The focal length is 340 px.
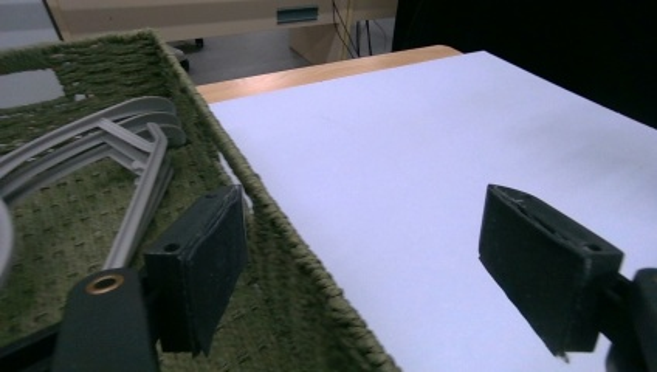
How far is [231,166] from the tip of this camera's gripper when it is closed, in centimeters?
9.5

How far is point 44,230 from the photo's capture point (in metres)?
0.265

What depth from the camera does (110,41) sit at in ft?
0.947

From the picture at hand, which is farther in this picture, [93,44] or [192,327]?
[93,44]

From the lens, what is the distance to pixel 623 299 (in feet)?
0.204

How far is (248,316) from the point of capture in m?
0.231

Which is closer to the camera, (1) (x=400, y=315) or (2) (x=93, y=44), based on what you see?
(1) (x=400, y=315)

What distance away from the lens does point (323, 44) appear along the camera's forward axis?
6.095ft

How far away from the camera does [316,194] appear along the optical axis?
1.101 ft

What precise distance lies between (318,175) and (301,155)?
0.038 meters

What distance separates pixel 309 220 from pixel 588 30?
101.8cm

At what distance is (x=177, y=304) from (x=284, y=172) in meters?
0.292

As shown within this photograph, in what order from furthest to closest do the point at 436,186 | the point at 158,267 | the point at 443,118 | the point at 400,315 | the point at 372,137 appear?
the point at 443,118 → the point at 372,137 → the point at 436,186 → the point at 400,315 → the point at 158,267

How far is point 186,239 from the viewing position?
69 mm

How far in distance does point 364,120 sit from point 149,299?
409 millimetres

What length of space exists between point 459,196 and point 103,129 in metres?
0.343

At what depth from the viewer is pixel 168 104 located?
1.062ft

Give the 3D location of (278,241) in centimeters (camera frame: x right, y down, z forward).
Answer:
(-2.3, 2.5, 15.4)

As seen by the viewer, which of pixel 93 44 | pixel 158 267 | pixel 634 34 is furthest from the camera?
pixel 634 34

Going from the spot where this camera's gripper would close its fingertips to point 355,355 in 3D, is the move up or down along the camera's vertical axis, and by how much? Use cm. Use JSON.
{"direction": "down", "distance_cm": 5.0}

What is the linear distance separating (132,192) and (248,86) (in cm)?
27.3

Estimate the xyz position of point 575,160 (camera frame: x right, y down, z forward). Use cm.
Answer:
(31.5, -3.2, 42.6)

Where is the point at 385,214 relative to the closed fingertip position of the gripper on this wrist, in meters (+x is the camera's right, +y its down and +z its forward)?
(0.044, 0.020, 0.211)

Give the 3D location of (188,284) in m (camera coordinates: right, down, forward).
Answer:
(-0.027, 0.019, 0.065)

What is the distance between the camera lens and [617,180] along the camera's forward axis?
1.307 feet

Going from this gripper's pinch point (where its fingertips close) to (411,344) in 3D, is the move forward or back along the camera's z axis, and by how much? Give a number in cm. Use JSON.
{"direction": "forward", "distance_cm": 12.1}
